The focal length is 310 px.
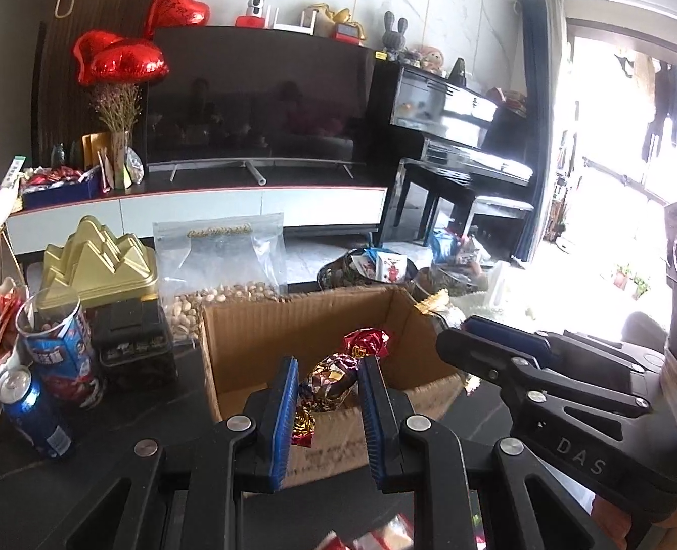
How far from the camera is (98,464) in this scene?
22.5 cm

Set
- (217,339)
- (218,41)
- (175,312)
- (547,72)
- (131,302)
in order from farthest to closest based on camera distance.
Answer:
(547,72), (218,41), (175,312), (131,302), (217,339)

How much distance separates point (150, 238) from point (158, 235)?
97.8 cm

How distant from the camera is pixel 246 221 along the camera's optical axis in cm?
44.4

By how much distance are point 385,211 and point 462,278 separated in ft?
3.74

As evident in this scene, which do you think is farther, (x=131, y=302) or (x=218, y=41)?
(x=218, y=41)

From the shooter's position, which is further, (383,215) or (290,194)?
(383,215)

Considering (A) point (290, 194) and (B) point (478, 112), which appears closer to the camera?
(A) point (290, 194)

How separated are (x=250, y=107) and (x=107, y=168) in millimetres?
753

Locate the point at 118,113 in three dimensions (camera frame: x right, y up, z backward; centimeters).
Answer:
(-98.9, 75.0, -101.1)

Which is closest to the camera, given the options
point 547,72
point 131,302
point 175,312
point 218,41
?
point 131,302

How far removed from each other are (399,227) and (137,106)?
1.70 meters

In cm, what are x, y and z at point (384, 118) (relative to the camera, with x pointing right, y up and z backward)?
(26.5, 88.8, -158.8)

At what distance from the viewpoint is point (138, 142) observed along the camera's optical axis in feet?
3.81

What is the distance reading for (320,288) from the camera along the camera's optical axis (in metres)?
0.62

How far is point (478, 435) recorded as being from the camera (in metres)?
0.36

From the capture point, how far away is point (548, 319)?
1.56m

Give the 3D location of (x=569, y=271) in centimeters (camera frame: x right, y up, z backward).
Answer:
(223.5, 6.0, -240.7)

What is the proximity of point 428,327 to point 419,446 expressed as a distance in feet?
0.90

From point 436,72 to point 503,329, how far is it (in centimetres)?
203.9

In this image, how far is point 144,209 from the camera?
111.3 cm

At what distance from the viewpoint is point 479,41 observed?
5.591 feet

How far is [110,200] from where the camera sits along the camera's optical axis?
101.2 cm
